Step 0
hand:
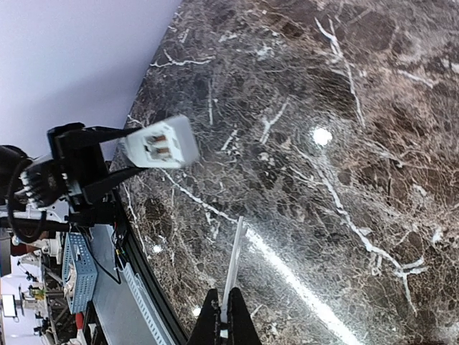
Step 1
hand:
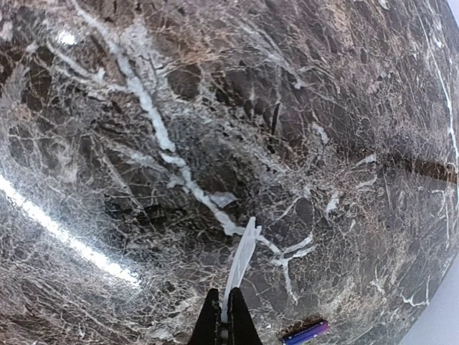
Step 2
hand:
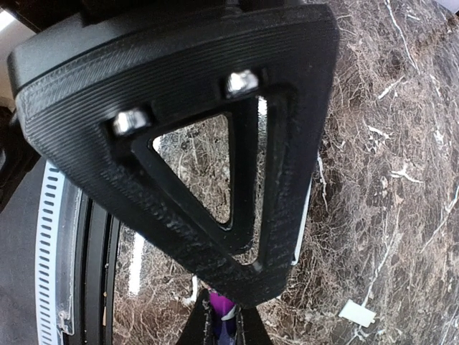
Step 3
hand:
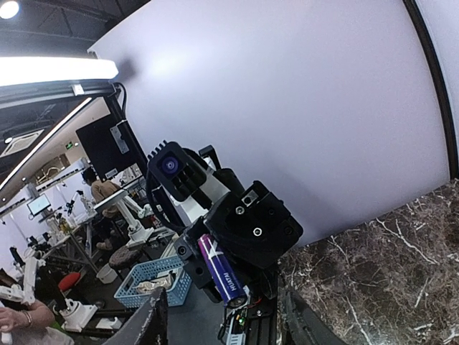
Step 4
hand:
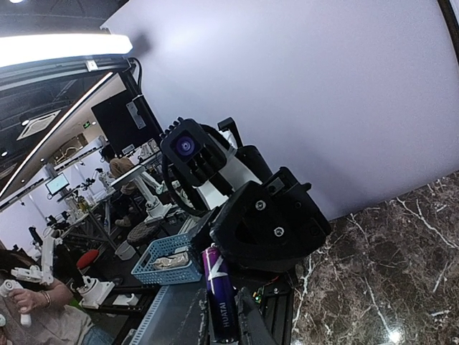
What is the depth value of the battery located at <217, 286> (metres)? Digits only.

0.092

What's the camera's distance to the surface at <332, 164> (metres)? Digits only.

0.701

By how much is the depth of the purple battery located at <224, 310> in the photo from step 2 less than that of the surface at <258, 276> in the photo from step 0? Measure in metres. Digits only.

0.219

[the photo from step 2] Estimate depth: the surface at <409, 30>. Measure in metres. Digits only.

0.324

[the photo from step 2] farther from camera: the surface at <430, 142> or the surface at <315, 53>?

surface at <430, 142>

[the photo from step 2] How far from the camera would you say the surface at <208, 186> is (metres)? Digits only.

0.278

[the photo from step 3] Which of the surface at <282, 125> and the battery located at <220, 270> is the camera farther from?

surface at <282, 125>

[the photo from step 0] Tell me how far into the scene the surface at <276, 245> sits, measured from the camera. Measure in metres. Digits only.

0.285

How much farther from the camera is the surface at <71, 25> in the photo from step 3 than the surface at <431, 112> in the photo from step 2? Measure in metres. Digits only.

2.007

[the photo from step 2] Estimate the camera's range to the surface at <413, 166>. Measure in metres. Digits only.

0.290

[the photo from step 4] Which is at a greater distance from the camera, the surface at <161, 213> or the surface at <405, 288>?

surface at <161, 213>

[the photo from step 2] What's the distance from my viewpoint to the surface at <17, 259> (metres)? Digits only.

0.255

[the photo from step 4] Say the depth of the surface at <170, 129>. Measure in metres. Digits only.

0.202

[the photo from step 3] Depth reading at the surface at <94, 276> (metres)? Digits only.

2.808

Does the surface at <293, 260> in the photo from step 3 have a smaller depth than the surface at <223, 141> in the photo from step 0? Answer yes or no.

No

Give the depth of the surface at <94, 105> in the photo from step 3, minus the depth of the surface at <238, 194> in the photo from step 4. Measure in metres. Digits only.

3.118

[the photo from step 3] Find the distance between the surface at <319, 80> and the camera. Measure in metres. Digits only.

0.636

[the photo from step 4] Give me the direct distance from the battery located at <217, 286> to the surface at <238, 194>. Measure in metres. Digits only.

0.067

